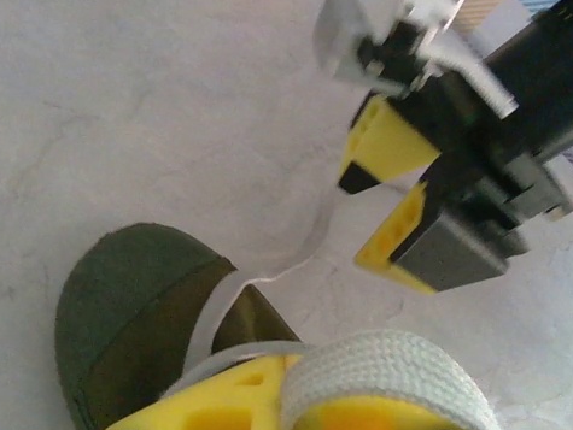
more remote of the spot at pixel (x=159, y=109) and the spot at pixel (x=250, y=308): the spot at pixel (x=159, y=109)
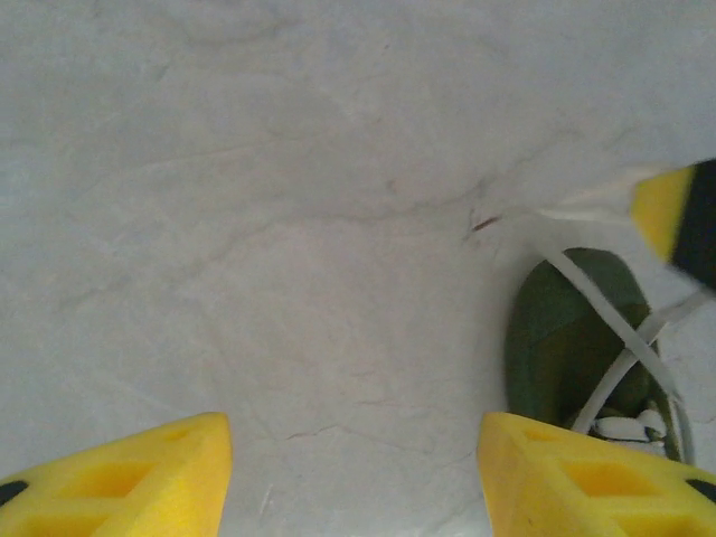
more remote of the shoe at (x=565, y=336) and the spot at pixel (x=467, y=30): the spot at pixel (x=467, y=30)
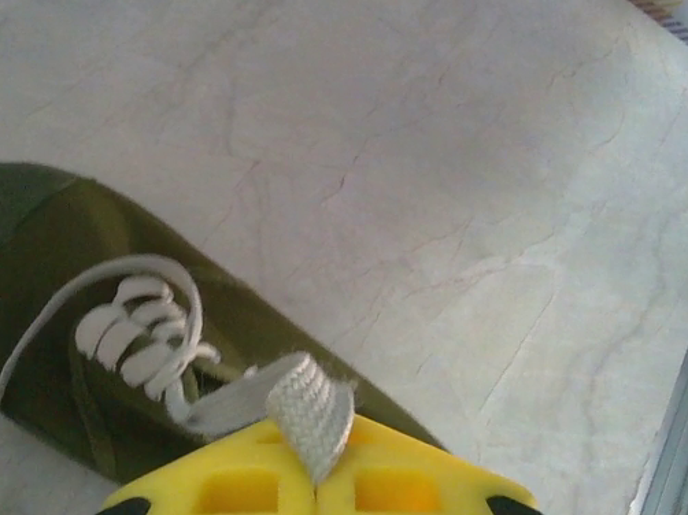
more remote of the spot at pixel (x=644, y=389) and the spot at pixel (x=167, y=232): the spot at pixel (x=644, y=389)
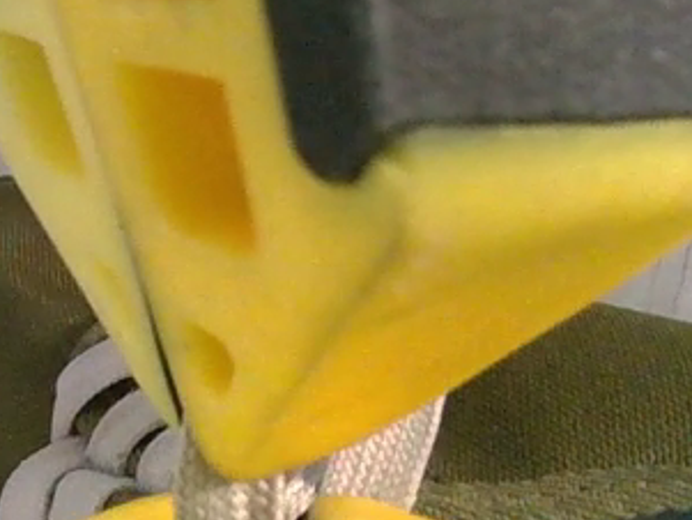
more remote of the spot at pixel (x=19, y=274) and the spot at pixel (x=231, y=463): the spot at pixel (x=19, y=274)
